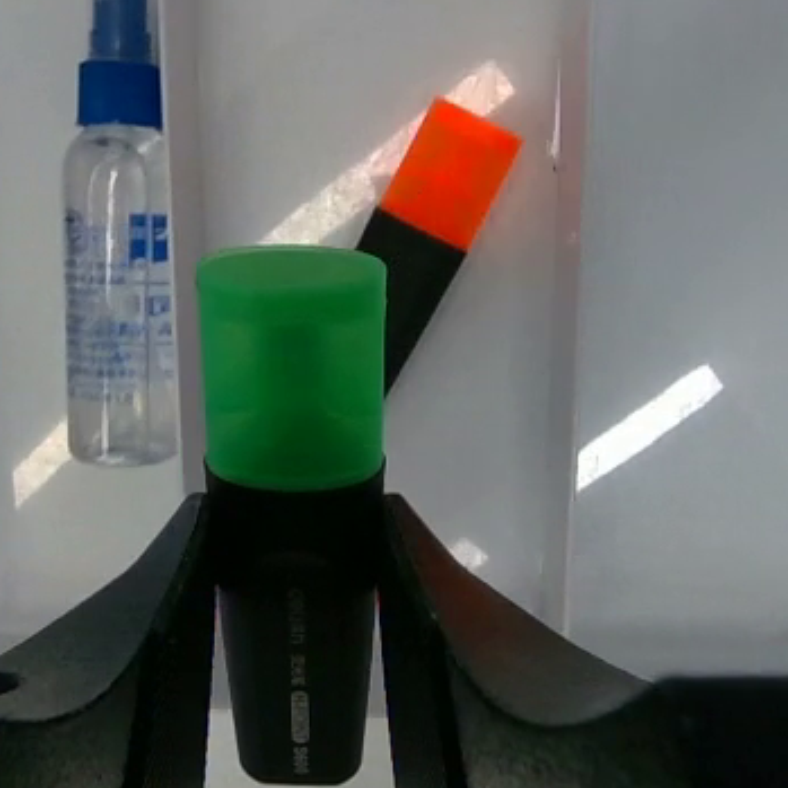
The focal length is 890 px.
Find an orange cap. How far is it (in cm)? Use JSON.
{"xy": [454, 170], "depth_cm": 23.1}
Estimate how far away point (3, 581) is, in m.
0.287
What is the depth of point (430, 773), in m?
0.076
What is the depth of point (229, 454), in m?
0.127
